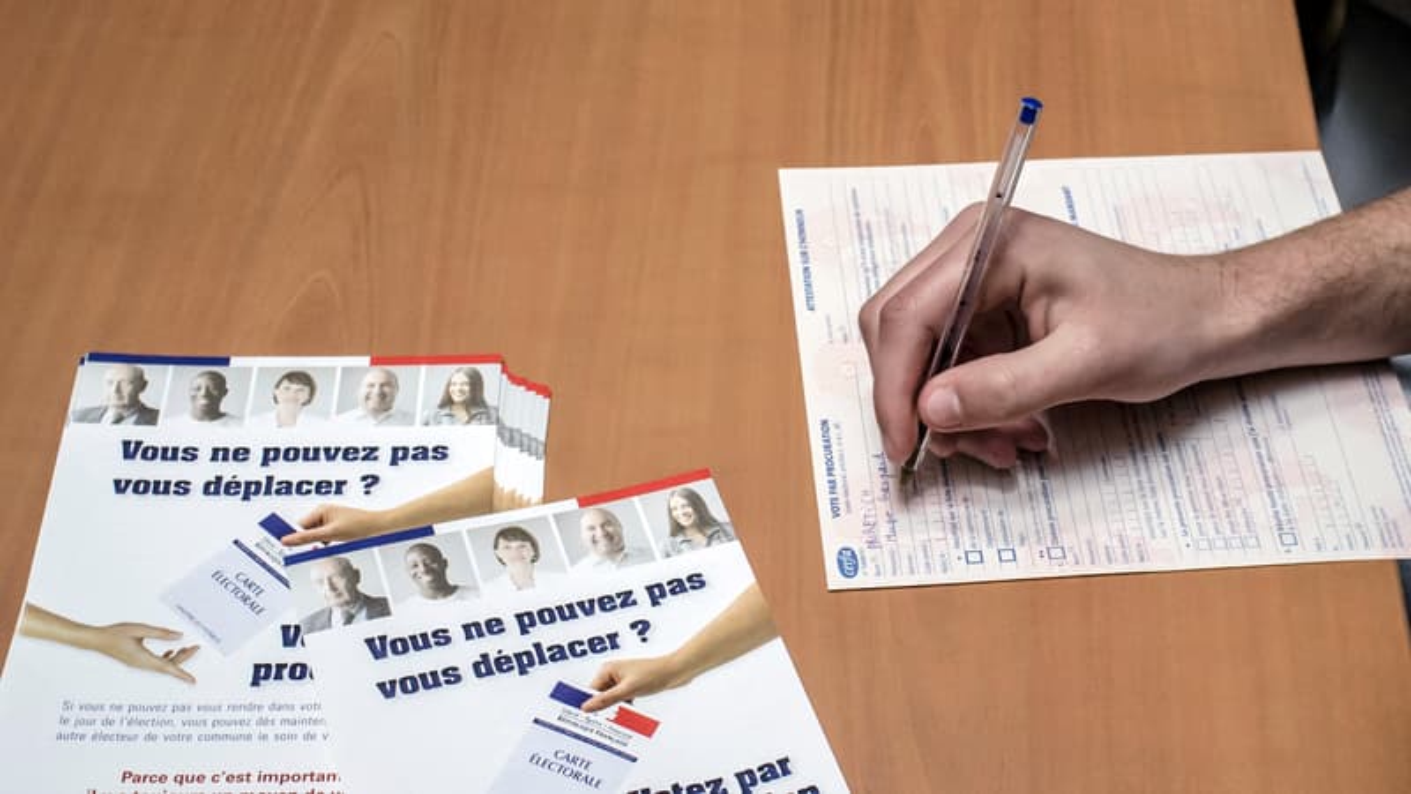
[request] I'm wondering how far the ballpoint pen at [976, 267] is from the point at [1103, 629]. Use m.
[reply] ~0.127 m
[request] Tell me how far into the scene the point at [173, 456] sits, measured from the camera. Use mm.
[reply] ~636 mm
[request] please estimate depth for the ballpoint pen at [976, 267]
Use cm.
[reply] ~60.5 cm
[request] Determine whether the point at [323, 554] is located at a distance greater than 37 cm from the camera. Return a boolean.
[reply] true
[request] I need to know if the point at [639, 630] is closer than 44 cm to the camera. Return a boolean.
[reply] false
